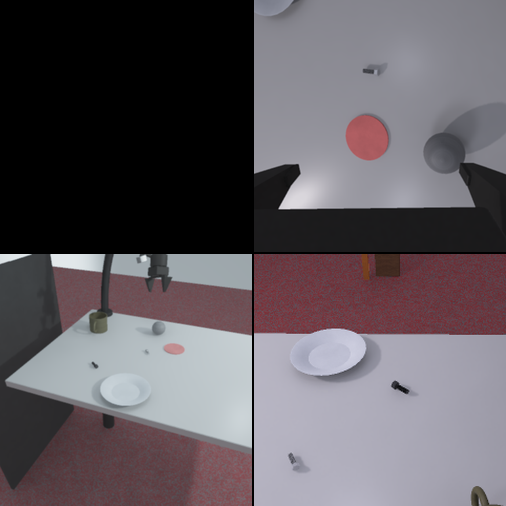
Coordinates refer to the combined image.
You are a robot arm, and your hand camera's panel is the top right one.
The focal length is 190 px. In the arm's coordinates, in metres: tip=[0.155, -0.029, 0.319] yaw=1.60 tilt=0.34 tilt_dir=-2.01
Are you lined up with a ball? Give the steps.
Ball: at (444, 153)
Going straight down, the gripper lands at: (426, 117)
Error right in the image ≈ 0.036 m
Error up in the image ≈ -0.041 m
Image right, in the arm's axes = (cos(yaw), sin(yaw)) = (cos(1.60), sin(1.60)) = (-0.029, 1.000)
Image up, in the arm's axes = (-sin(yaw), cos(yaw)) = (-1.000, -0.029)
Move = error right * image right + error up * image up = 0.036 * (-0.029, 1.000) + (-0.041) * (-1.000, -0.029) = (0.040, 0.037) m
Target = tip + move = (0.155, -0.029) + (0.040, 0.037) = (0.195, 0.008) m
Distance to move = sqrt(0.040^2 + 0.037^2) = 0.054 m
Lined up (within 0.02 m)? 0.054 >= 0.02, so no
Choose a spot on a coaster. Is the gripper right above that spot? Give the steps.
Coaster: at (367, 137)
Going straight down, the gripper lands at: (426, 117)
Error right in the image ≈ -0.117 m
Error up in the image ≈ -0.044 m
Image right, in the arm's axes = (cos(yaw), sin(yaw)) = (cos(1.60), sin(1.60)) = (-0.029, 1.000)
Image up, in the arm's axes = (-sin(yaw), cos(yaw)) = (-1.000, -0.029)
Move = error right * image right + error up * image up = -0.117 * (-0.029, 1.000) + (-0.044) * (-1.000, -0.029) = (0.047, -0.116) m
Target = tip + move = (0.155, -0.029) + (0.047, -0.116) = (0.202, -0.145) m
Distance to move = sqrt(0.047^2 + (-0.116)^2) = 0.125 m
Lined up (within 0.02 m)? 0.125 >= 0.02, so no
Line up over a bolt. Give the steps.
Bolt: at (372, 72)
Going straight down, the gripper lands at: (426, 117)
Error right in the image ≈ -0.099 m
Error up in the image ≈ 0.082 m
Image right, in the arm's axes = (cos(yaw), sin(yaw)) = (cos(1.60), sin(1.60)) = (-0.029, 1.000)
Image up, in the arm's axes = (-sin(yaw), cos(yaw)) = (-1.000, -0.029)
Move = error right * image right + error up * image up = -0.099 * (-0.029, 1.000) + 0.082 * (-1.000, -0.029) = (-0.079, -0.101) m
Target = tip + move = (0.155, -0.029) + (-0.079, -0.101) = (0.076, -0.130) m
Distance to move = sqrt((-0.079)^2 + (-0.101)^2) = 0.128 m
Lined up before moving (within 0.02 m)? 0.128 >= 0.02, so no
